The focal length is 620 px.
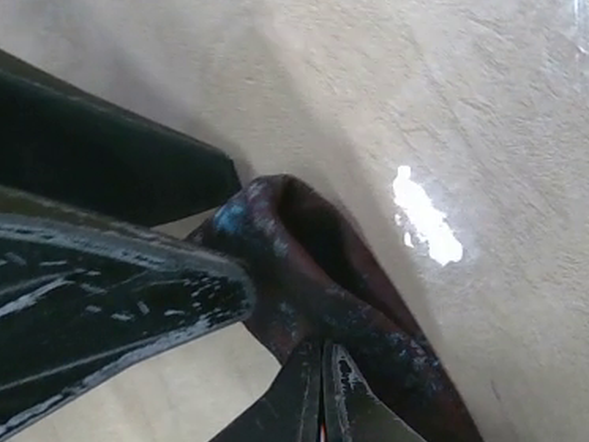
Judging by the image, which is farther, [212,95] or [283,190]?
[212,95]

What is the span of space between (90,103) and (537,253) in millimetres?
108

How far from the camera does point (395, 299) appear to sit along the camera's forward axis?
0.148 metres

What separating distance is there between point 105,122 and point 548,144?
0.101 metres

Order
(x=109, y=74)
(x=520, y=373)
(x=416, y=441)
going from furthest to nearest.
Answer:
1. (x=109, y=74)
2. (x=520, y=373)
3. (x=416, y=441)

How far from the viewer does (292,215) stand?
13.9 centimetres

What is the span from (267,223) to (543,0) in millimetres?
74

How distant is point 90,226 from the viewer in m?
0.113

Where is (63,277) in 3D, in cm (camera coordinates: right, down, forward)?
(-4.1, 1.0, 11.3)

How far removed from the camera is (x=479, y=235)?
0.139 metres

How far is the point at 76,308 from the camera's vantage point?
11.8cm

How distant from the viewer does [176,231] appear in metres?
0.179

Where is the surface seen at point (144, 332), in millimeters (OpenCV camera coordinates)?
(-30, 22, 125)

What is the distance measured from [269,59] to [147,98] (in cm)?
4.5

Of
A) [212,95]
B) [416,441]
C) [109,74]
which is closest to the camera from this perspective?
[416,441]

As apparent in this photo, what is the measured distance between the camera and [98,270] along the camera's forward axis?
0.376 ft

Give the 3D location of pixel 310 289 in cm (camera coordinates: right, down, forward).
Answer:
(0.3, 1.5, 13.1)

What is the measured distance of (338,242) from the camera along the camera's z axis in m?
0.149

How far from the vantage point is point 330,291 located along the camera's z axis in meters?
0.132

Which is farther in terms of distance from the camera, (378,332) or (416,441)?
(378,332)

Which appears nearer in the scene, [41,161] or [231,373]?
[41,161]

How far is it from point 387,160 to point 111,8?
10.4 cm
